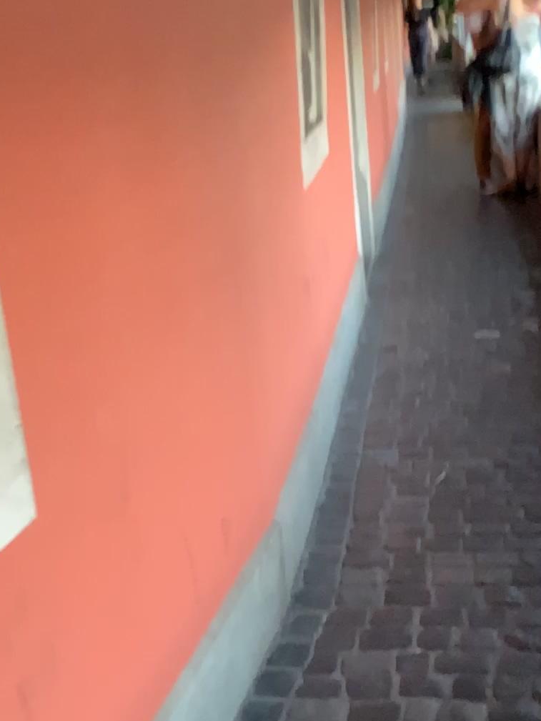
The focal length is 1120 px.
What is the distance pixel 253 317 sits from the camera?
2541 mm

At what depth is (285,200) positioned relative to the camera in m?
3.07

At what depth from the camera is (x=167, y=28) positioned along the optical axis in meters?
1.96

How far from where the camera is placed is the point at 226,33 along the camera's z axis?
2308mm

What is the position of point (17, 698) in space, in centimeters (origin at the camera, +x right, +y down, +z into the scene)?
(-33, 44, 149)

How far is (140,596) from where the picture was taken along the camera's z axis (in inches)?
73.9

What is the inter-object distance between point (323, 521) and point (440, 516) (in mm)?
322

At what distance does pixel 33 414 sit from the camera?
1.52m

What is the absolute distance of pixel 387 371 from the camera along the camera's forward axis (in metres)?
4.32

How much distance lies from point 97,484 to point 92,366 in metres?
0.18

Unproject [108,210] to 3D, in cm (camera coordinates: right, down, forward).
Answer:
(-25, -23, 175)

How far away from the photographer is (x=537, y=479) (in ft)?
10.6

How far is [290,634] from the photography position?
2540 mm

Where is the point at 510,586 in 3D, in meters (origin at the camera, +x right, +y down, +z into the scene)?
(0.57, 0.54, 2.65)
